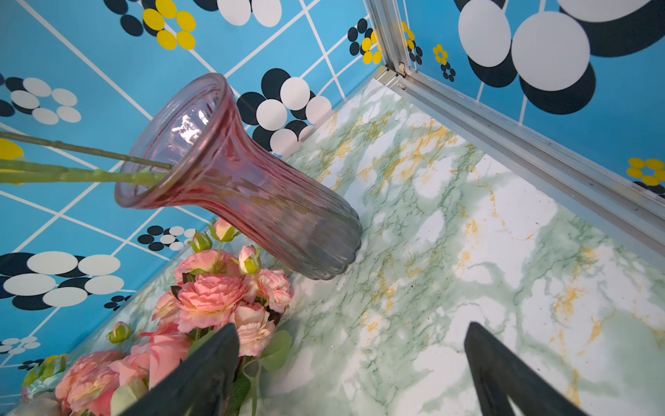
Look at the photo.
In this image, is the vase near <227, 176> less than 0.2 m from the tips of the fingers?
Yes

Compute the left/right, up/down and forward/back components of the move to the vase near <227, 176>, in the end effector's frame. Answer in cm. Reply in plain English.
The TCP reaches the vase near <227, 176> after a tool-frame translation of 8.0 cm to the left, 3.4 cm up and 8.2 cm forward.

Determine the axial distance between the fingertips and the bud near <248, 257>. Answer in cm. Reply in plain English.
Along the tool axis, the bud near <248, 257> sits beyond the tool tip by 15.9 cm.

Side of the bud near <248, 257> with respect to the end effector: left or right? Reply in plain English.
Relative to the end effector, the bud near <248, 257> falls on the left.

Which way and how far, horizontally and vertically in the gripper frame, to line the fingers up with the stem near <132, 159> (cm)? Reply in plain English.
To center the stem near <132, 159> on the tool axis, the gripper moves 15.2 cm to the left and 4.1 cm up.

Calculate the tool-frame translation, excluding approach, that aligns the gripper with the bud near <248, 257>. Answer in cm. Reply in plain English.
In the end effector's frame, pointing the fingers straight at the bud near <248, 257> calls for a shift of 11.9 cm to the left and 9.1 cm down.

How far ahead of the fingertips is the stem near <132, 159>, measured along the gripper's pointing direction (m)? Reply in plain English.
In the pointing direction, the distance still to close between the jaws and the stem near <132, 159> is 0.095 m.

